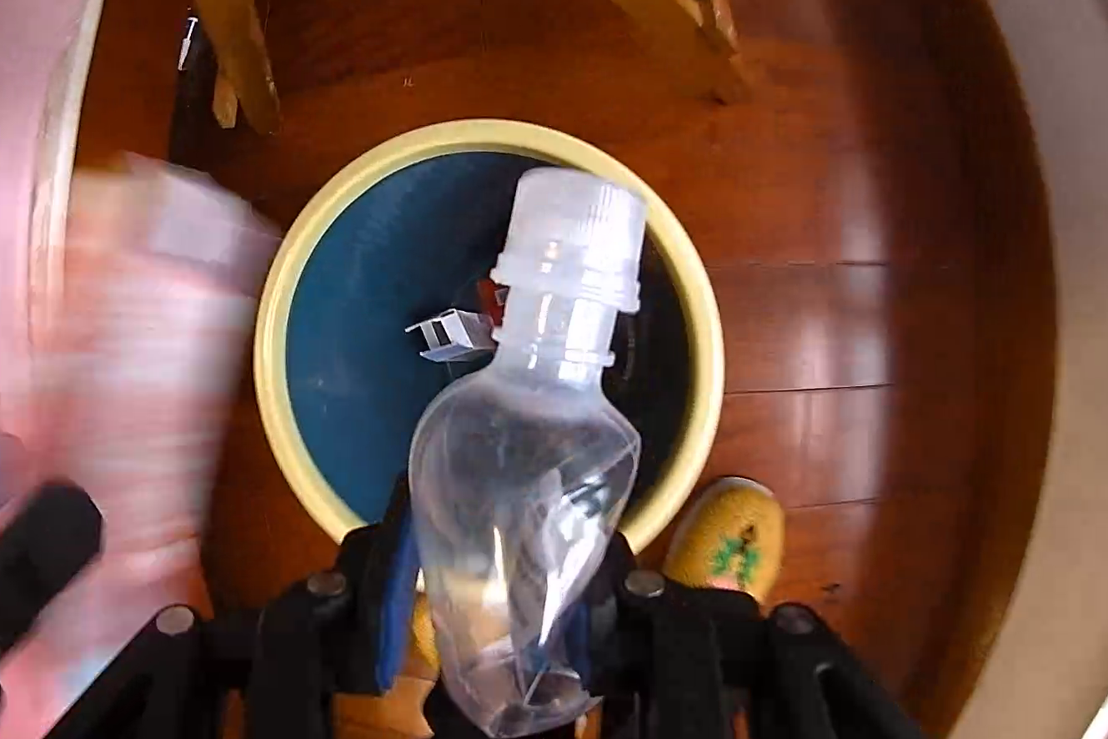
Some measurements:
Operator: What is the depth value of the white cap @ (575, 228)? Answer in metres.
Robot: Approximately 0.100 metres.
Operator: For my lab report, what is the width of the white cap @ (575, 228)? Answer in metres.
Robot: 0.029 metres
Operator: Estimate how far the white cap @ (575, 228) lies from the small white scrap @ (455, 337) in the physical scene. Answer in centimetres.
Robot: roughly 28.3 centimetres
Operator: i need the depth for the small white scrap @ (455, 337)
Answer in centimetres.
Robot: It's 38.0 centimetres away.
